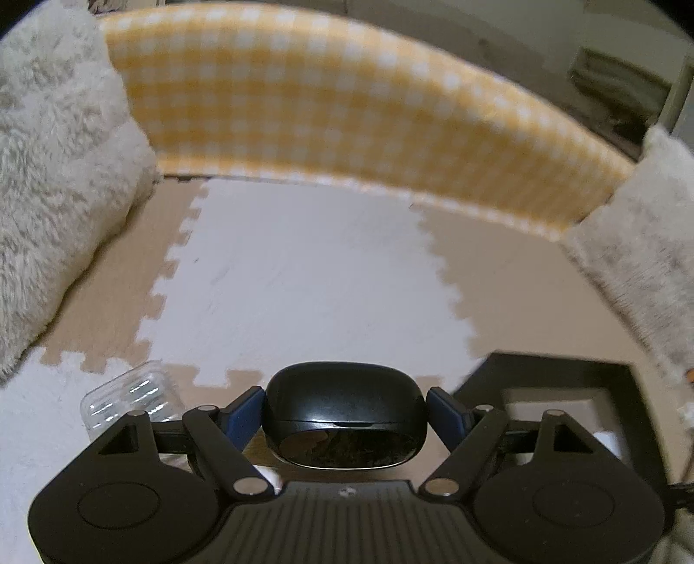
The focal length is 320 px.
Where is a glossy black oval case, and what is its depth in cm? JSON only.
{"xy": [345, 419], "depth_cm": 12.1}
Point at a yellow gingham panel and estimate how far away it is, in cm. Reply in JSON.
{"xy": [347, 109], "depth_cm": 32.5}
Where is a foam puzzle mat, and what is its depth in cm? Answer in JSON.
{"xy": [304, 269], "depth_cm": 30.6}
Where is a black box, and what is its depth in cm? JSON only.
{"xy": [542, 369], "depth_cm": 21.5}
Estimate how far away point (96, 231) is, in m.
0.23
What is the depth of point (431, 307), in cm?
31.1
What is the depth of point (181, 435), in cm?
8.7
